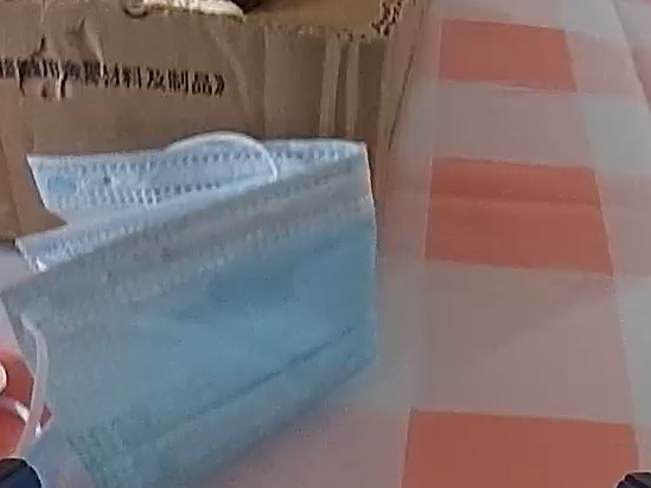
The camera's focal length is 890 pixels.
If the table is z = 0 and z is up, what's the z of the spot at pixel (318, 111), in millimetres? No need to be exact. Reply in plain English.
It's 58 mm up.

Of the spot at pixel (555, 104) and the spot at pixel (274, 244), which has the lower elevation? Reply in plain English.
The spot at pixel (555, 104) is lower.

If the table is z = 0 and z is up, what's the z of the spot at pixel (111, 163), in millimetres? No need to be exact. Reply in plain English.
Its height is 44 mm.

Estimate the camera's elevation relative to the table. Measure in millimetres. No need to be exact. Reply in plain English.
It's 162 mm up.

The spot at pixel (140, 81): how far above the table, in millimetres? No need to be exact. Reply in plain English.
Its height is 61 mm.

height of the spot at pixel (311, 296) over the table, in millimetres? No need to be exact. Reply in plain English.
Its height is 27 mm.

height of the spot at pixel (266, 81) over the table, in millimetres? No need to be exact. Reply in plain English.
It's 64 mm up.

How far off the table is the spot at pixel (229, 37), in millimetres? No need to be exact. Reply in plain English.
Its height is 74 mm.

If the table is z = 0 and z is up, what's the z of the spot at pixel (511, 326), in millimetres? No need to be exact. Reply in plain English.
Its height is 0 mm.

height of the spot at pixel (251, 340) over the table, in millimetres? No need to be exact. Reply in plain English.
Its height is 22 mm.

